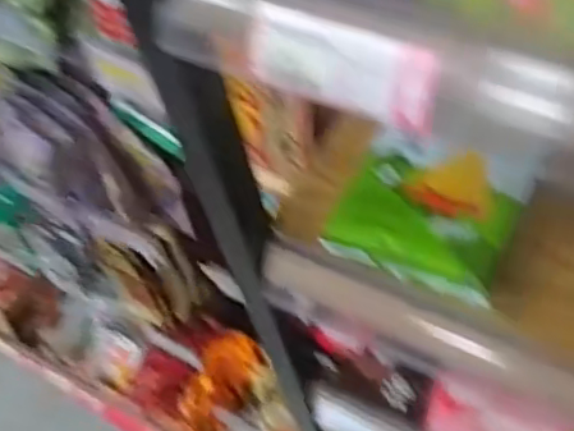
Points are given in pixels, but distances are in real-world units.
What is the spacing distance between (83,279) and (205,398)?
0.315 m

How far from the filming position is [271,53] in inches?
13.86

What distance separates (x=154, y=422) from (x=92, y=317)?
24.0 centimetres

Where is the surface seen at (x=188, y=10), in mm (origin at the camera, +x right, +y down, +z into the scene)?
(-47, -100, 372)

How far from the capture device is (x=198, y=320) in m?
1.403

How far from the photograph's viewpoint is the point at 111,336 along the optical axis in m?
1.575

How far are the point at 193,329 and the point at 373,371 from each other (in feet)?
2.416

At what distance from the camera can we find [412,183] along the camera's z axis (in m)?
0.514

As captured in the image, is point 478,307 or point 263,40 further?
point 478,307

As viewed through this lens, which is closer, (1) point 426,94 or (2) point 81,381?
(1) point 426,94

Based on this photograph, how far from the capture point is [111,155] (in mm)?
1079

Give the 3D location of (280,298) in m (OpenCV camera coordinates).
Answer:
(-0.004, 0.077, 0.719)

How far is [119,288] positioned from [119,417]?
0.341m

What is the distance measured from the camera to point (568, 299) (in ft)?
1.814

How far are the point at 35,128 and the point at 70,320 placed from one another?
26.60 inches

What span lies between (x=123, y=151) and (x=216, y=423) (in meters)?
0.570

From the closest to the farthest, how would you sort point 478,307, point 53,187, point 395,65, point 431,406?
point 395,65 < point 478,307 < point 431,406 < point 53,187

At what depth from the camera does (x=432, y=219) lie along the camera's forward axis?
0.482 meters

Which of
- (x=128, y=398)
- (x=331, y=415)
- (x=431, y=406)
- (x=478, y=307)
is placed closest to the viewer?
(x=478, y=307)

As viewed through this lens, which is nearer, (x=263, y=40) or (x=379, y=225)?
(x=263, y=40)

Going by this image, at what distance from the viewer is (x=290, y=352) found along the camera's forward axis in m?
0.767

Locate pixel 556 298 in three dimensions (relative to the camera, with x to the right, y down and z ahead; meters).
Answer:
(0.204, 0.064, 0.555)

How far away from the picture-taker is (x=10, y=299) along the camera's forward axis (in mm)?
1732
